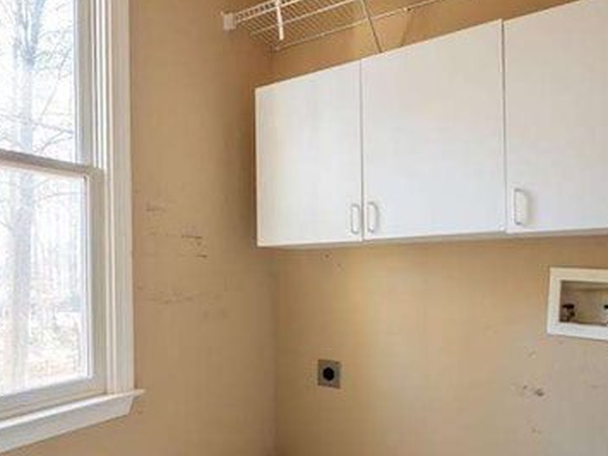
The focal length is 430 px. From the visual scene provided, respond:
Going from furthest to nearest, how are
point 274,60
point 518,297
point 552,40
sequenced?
point 274,60 > point 518,297 > point 552,40

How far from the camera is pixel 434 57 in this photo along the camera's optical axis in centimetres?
136

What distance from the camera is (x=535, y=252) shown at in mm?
1432

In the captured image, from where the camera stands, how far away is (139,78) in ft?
5.08

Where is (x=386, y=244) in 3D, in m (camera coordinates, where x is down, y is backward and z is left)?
(0.07, -1.70, -0.33)

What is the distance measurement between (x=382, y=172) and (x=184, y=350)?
961 millimetres

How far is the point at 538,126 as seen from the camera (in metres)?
1.17

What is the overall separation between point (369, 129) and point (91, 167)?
0.89 m

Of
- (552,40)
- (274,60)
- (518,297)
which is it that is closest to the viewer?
(552,40)

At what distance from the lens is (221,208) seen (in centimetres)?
179

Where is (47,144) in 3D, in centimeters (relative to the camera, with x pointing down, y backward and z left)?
(-23, -135, 74)

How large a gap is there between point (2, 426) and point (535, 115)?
1.61 meters

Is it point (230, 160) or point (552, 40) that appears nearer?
point (552, 40)

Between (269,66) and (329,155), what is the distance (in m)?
0.78

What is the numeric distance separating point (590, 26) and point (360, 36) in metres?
0.92

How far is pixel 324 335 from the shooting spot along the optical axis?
186cm

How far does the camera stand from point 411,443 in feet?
5.30

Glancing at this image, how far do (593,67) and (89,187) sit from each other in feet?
4.80

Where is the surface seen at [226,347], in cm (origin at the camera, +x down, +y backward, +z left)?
(50, -176, 31)

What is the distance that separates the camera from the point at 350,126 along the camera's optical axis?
1.50 metres

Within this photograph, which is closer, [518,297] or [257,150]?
[518,297]

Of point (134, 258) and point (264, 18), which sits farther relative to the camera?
point (264, 18)

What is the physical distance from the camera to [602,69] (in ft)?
3.62
